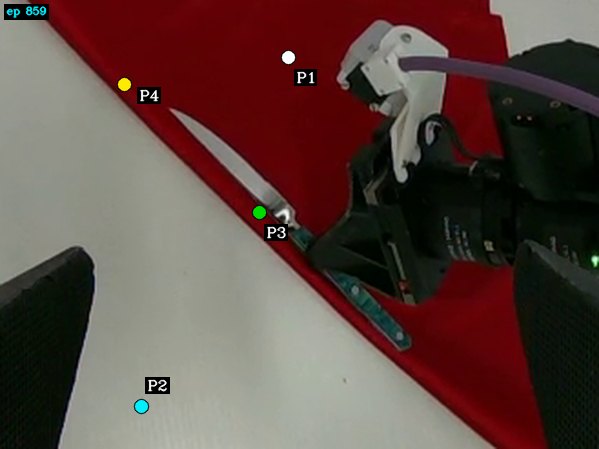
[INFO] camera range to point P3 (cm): 49.1
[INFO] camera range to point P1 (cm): 52.8
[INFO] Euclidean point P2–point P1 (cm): 26.5
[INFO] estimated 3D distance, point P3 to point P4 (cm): 12.3
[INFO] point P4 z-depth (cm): 46.2
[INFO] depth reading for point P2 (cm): 43.8
